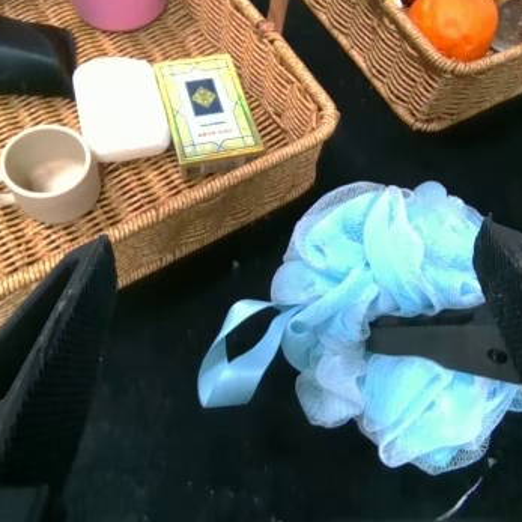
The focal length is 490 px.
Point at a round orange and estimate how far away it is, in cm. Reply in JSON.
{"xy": [453, 15], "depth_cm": 36.1}
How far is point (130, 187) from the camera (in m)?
0.35
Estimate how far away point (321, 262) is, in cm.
22.1
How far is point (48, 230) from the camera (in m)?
0.33
